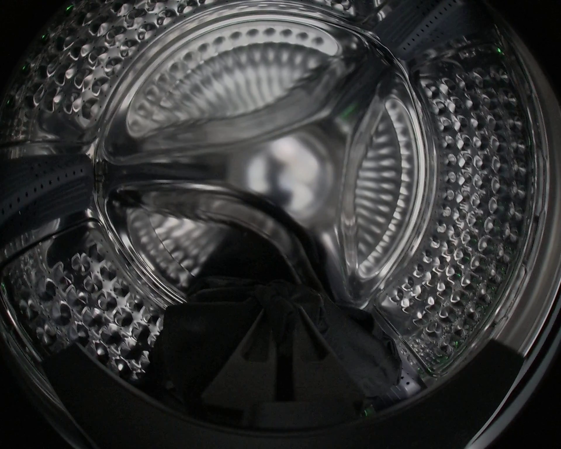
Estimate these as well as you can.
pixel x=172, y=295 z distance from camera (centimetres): 17.8
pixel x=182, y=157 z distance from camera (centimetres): 12.3
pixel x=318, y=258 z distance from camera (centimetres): 16.1
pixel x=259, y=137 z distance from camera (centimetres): 11.8
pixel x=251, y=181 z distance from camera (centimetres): 13.2
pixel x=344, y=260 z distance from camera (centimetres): 17.5
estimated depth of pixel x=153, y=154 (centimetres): 12.2
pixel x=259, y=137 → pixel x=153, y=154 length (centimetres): 11.5
